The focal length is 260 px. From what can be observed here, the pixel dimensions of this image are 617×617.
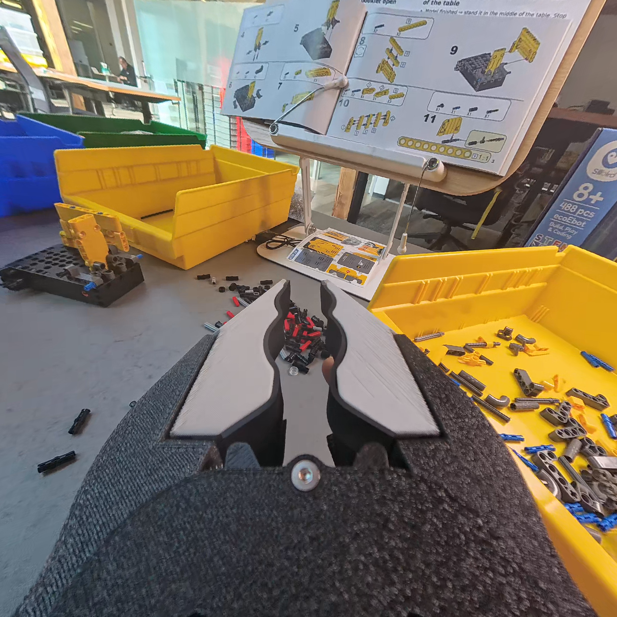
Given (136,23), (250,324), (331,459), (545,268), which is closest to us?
(250,324)

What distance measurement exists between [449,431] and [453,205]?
2365mm

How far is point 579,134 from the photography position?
1.169 meters

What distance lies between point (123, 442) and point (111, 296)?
26.9cm

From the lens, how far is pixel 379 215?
9.959 feet

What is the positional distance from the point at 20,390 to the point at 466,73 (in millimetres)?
465

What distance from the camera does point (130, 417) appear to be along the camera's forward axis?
0.066 metres

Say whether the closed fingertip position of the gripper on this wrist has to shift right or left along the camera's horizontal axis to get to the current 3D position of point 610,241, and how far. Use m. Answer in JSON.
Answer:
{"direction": "right", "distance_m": 0.395}

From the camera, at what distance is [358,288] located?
0.362m

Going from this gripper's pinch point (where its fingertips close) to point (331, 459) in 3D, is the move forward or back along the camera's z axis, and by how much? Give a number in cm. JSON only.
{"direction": "forward", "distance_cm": 2.9}

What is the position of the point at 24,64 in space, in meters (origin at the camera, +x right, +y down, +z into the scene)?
(-2.443, -2.106, 2.230)

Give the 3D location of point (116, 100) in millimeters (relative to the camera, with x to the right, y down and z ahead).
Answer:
(-1950, -2117, 2634)

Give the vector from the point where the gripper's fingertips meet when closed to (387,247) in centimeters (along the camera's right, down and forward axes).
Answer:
(12.2, -7.9, 24.6)

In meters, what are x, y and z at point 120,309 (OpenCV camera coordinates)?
(-0.196, 0.001, 0.269)

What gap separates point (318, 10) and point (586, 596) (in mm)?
497

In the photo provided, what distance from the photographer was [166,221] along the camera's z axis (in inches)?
17.33

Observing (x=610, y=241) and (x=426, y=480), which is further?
(x=610, y=241)

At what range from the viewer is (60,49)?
3645 millimetres

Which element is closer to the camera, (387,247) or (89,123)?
(387,247)

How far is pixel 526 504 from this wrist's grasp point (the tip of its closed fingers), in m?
0.122

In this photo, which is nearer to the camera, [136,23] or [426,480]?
[426,480]

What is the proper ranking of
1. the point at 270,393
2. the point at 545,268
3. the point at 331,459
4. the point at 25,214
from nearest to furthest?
the point at 270,393, the point at 331,459, the point at 545,268, the point at 25,214

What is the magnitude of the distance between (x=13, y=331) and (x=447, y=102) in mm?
457

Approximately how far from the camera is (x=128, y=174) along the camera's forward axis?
0.410 metres

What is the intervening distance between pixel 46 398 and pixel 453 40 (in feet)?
1.533

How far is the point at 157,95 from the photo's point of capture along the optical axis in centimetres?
263.0

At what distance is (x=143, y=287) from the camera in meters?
0.301
